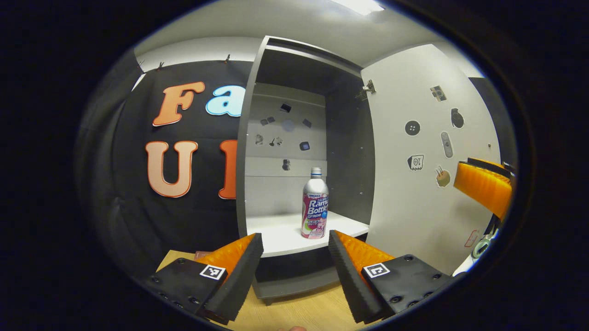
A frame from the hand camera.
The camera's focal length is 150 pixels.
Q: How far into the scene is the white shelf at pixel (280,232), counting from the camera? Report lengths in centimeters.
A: Estimated at 38.3 cm.
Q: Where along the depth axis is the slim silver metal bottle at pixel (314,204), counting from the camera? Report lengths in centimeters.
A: That's 32.7 cm.
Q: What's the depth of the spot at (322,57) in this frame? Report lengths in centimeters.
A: The depth is 32.8 cm.
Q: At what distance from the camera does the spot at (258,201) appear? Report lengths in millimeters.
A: I'd estimate 532 mm.
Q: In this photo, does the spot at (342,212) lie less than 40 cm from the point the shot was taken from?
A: no
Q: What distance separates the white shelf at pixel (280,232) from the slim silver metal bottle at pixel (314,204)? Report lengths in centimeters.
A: Roughly 15.2 cm in a straight line.
